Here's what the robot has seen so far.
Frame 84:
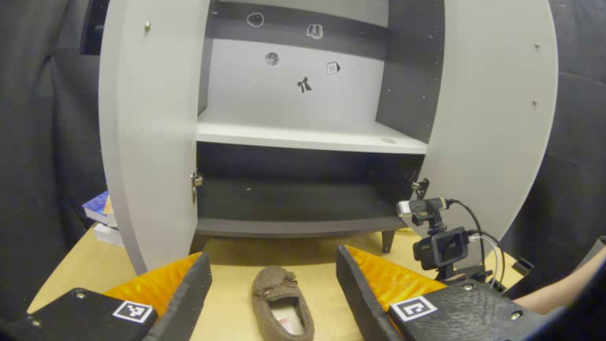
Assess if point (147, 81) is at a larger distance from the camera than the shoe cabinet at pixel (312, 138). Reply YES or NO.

NO.

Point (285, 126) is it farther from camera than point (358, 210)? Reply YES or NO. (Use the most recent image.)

NO.

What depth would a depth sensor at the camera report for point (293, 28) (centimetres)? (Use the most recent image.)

51.5

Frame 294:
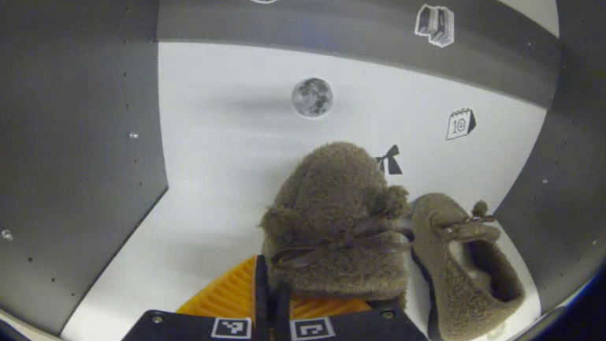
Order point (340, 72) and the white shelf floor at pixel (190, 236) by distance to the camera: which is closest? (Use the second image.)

point (340, 72)

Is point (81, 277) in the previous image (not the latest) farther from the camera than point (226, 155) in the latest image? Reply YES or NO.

YES.

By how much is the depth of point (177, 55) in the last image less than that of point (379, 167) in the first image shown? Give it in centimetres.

48.4

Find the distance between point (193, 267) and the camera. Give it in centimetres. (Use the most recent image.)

20.7

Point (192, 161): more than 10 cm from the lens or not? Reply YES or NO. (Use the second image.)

YES.

